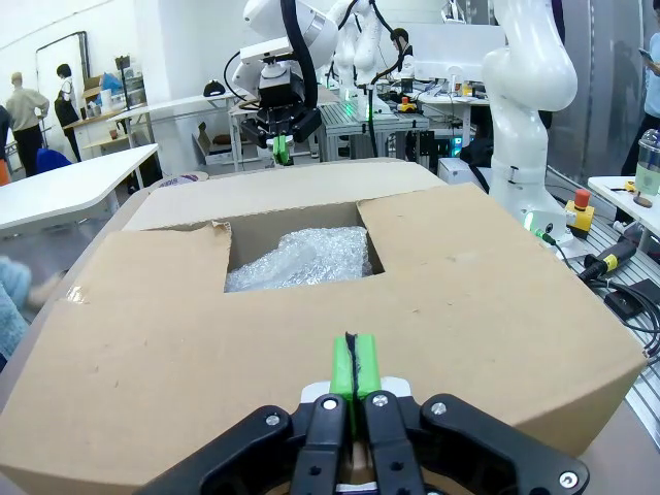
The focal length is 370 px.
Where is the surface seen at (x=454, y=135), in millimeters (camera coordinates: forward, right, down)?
(2604, 944, -869)

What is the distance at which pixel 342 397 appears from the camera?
0.109m

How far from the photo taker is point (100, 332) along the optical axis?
19.4 cm

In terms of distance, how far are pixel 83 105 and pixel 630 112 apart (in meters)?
6.015

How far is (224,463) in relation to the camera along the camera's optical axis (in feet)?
0.268

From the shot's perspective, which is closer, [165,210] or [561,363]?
[561,363]

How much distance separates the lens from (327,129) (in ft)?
6.911

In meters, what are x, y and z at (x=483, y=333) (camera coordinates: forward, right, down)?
(0.178, 0.080, 0.042)

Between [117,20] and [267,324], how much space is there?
16.997 feet

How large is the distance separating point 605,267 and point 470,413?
2.190 feet

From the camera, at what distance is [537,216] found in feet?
2.104

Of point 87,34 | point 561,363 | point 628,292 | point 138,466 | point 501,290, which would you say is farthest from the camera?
point 87,34

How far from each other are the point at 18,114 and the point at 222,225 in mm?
4200

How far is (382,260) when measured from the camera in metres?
0.254

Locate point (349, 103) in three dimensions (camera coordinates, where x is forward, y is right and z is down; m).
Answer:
(2.541, 0.150, -1.062)

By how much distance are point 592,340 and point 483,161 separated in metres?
2.180

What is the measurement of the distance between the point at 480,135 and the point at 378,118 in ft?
2.847

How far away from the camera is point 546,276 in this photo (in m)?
0.213

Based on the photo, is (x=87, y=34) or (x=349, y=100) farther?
(x=87, y=34)

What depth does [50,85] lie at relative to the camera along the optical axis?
369.5 cm

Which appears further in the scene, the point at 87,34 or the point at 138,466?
the point at 87,34

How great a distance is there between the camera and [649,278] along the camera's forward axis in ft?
1.777

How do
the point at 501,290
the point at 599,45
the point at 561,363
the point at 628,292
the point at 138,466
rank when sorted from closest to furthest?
the point at 138,466, the point at 561,363, the point at 501,290, the point at 628,292, the point at 599,45
